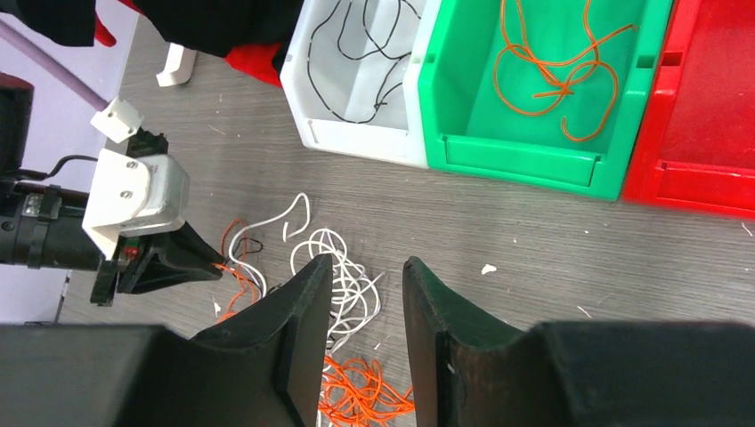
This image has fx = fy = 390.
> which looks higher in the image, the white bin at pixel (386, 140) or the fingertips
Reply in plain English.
The white bin at pixel (386, 140) is higher in the image.
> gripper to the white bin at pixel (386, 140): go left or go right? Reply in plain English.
Aligning the TCP with the white bin at pixel (386, 140) requires a shift to the right.
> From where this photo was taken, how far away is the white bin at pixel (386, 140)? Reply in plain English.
From where the picture was taken, the white bin at pixel (386, 140) is about 0.285 metres away.
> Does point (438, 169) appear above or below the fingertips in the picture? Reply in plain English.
Point (438, 169) appears above the fingertips in the picture.
